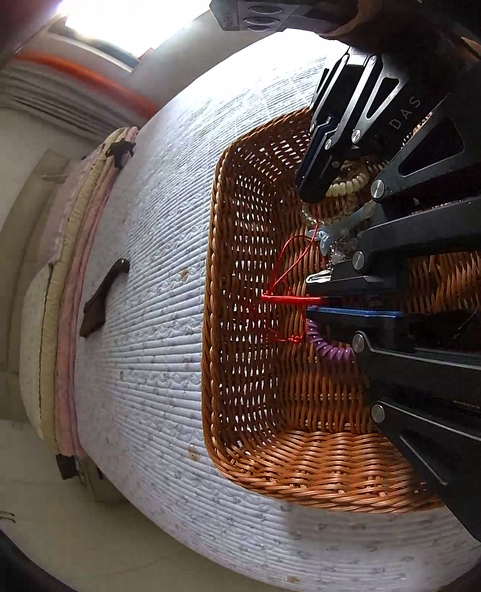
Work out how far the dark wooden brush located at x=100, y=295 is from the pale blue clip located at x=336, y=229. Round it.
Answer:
54cm
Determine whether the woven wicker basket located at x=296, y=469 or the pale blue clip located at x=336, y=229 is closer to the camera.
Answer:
It's the woven wicker basket.
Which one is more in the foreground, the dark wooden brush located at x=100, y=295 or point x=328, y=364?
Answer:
Closer: point x=328, y=364
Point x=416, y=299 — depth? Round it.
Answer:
12cm, roughly.
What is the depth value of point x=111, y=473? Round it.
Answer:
Its depth is about 35cm.
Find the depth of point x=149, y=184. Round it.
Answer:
I'd estimate 49cm.
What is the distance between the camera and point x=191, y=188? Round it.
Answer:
Estimated at 34cm.
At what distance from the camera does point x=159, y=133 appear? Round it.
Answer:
65cm or so.
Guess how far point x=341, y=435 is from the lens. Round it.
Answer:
Roughly 13cm.
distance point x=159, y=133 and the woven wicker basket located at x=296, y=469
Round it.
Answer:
I'd say 101cm.
